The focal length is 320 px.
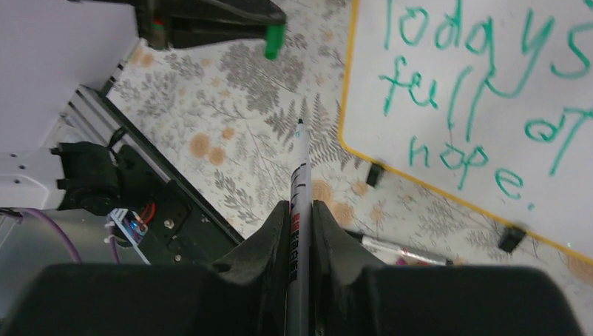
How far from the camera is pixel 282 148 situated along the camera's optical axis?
452mm

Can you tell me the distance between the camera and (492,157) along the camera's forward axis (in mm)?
282

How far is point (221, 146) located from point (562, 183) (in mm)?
414

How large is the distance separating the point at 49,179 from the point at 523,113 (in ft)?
1.607

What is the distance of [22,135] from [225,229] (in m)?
0.509

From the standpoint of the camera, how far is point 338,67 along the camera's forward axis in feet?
1.435

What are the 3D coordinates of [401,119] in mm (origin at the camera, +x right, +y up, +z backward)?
(106, 49, -319)

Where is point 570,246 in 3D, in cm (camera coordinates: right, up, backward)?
(25.2, -7.2, -28.5)

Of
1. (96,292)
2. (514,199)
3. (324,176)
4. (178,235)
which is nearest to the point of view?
(96,292)

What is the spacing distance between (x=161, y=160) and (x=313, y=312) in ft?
1.653

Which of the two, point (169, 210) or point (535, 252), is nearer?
point (535, 252)

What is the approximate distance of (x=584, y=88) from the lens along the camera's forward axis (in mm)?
213

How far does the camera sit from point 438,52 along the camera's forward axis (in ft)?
0.852

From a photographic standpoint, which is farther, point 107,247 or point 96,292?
point 107,247

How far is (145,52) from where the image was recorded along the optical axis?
0.601m

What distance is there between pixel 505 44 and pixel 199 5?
216 mm

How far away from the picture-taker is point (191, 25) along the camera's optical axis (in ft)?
0.745

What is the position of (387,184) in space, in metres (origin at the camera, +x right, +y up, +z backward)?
(0.111, -0.020, -0.385)

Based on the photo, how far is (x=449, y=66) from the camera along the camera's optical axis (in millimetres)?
260

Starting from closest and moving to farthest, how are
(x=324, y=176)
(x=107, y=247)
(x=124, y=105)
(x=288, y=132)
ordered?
1. (x=324, y=176)
2. (x=288, y=132)
3. (x=107, y=247)
4. (x=124, y=105)

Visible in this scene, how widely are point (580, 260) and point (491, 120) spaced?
0.174 meters

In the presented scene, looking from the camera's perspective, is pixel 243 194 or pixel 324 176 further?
pixel 243 194

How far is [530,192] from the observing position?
279mm
